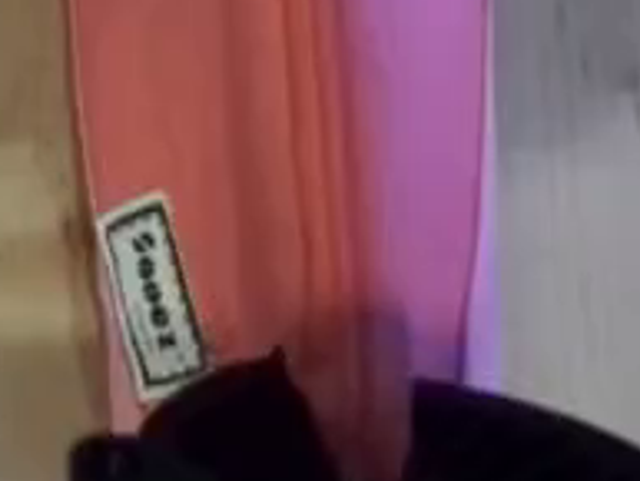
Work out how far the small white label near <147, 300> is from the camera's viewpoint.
21.2 cm
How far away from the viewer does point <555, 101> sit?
29.9 cm
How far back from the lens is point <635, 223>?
29.6 cm
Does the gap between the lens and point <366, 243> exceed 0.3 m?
no
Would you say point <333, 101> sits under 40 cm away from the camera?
yes
